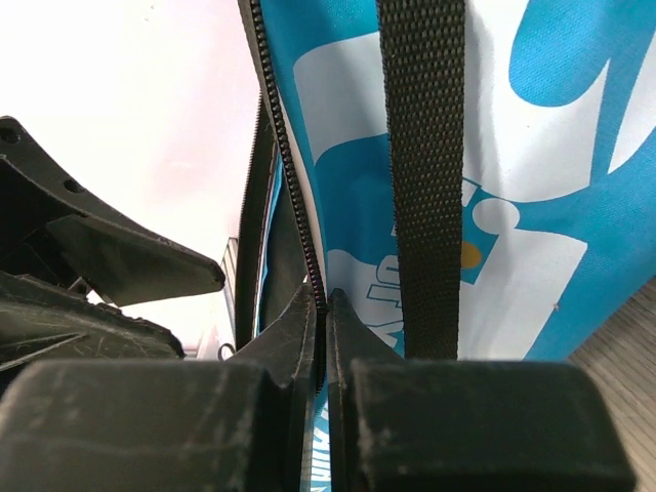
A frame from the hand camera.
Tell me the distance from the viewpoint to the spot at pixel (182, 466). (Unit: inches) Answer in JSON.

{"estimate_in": 1}

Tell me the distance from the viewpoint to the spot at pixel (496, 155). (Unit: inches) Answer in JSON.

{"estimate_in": 6}

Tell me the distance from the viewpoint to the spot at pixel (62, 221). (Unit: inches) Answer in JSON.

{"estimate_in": 7}

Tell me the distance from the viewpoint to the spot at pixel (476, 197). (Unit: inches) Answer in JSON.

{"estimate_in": 6}

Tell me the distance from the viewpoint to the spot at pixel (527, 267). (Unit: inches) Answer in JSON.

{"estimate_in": 7}

